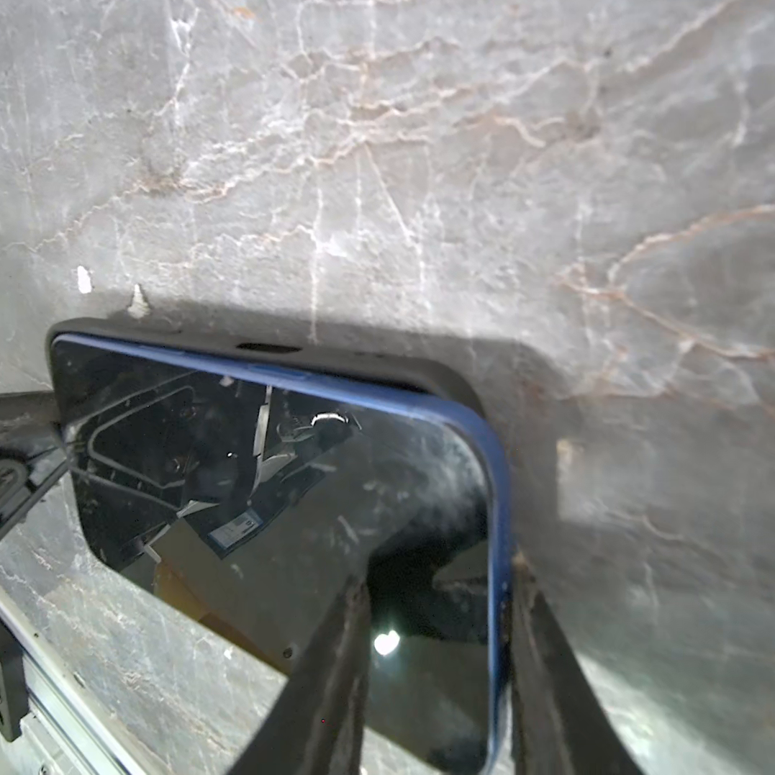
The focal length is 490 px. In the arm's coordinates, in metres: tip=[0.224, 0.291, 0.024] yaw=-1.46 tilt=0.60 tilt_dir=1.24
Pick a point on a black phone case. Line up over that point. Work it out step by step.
Black phone case: pixel (415, 374)
Spot straight below the gripper: (430, 604)
Error right in the image ≈ -0.007 m
Error up in the image ≈ 0.041 m
Image right, in the arm's axes = (cos(yaw), sin(yaw)) = (cos(-1.46), sin(-1.46)) = (0.111, -0.994)
Image up, in the arm's axes = (-sin(yaw), cos(yaw)) = (0.994, 0.111)
Move = error right × image right + error up × image up = -0.007 × (0.111, -0.994) + 0.041 × (0.994, 0.111) = (0.040, 0.012) m
Target = tip + move = (0.224, 0.291) + (0.040, 0.012) = (0.264, 0.303) m
Distance to move = √(0.040² + 0.012²) = 0.042 m
Lined up to begin with (within 0.02 m)? 0.042 ≥ 0.02, so no
